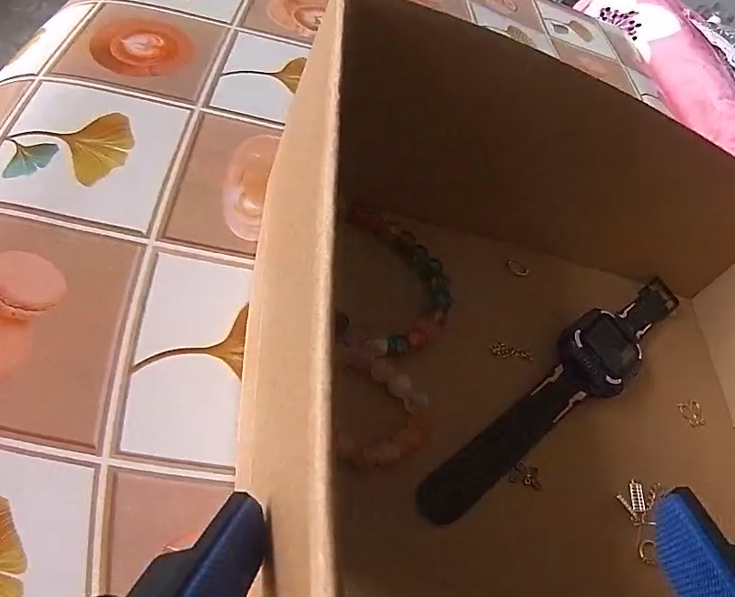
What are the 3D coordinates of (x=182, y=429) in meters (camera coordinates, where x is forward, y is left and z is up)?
(0.196, 0.070, -0.046)

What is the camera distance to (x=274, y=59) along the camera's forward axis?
13.43 inches

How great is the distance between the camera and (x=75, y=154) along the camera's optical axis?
0.802 ft

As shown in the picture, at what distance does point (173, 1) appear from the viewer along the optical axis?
34.1cm

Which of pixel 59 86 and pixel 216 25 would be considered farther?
pixel 216 25

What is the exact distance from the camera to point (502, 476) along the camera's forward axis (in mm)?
222

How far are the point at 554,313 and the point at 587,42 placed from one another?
17.71 inches

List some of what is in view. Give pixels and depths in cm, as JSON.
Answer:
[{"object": "open brown corrugated cardboard box", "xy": [315, 337], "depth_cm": 10.5}, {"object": "black rubbery strap watch", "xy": [551, 391], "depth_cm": 25.0}, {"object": "glossy tile-patterned bench", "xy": [33, 337], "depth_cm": 19.1}]

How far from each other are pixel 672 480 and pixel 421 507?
149 mm

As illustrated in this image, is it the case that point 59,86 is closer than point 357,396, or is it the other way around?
point 357,396

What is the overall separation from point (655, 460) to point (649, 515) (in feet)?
0.11

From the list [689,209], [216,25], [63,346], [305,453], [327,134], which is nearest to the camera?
[305,453]

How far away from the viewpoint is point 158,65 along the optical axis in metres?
0.30

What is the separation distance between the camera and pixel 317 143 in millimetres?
144

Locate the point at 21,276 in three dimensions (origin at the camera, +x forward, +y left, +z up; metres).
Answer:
(0.202, 0.146, 0.013)

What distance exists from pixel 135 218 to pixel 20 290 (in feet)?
0.21

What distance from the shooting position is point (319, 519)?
3.38 inches

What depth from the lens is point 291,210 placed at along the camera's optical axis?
16.1cm
